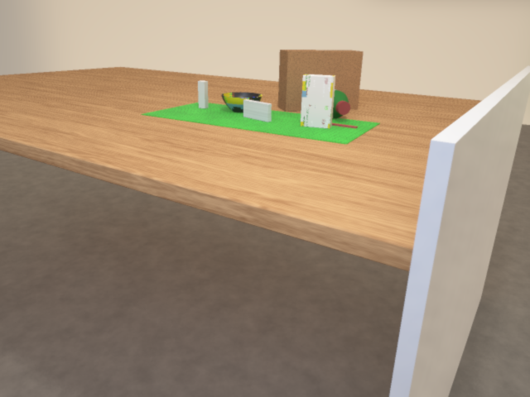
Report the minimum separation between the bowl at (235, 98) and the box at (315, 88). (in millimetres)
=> approximately 152 mm
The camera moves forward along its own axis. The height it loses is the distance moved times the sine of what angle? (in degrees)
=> approximately 21°
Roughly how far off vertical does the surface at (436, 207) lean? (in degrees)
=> approximately 0°
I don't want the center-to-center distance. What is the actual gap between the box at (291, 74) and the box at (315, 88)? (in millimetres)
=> approximately 165 mm
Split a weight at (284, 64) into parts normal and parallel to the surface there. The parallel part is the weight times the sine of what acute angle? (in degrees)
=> approximately 90°
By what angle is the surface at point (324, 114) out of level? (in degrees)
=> approximately 90°
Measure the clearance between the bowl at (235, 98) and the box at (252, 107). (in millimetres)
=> approximately 17 mm
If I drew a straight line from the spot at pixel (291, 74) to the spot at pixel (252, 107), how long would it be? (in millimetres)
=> approximately 162 mm
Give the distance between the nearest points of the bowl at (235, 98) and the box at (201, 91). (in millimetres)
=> approximately 47 mm
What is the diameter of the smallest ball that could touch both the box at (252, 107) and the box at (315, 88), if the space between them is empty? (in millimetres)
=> approximately 73 mm
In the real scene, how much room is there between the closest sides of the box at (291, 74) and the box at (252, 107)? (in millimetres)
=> approximately 128 mm
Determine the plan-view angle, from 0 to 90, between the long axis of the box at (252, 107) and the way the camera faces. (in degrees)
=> approximately 46°
